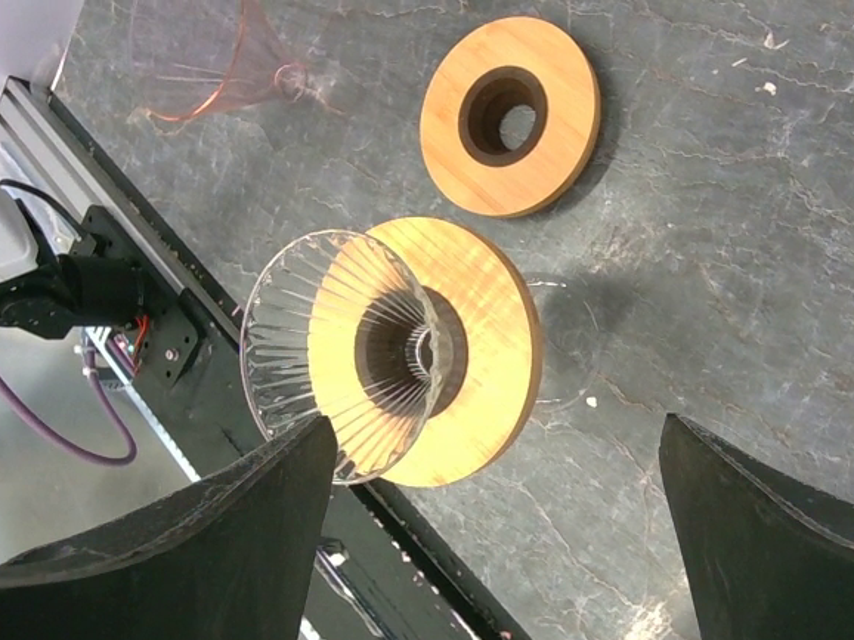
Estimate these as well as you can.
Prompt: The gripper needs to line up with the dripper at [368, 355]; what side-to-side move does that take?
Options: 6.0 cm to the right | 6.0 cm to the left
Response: 6.0 cm to the left

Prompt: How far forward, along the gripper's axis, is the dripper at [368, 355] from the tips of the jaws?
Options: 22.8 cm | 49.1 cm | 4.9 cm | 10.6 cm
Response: 10.6 cm

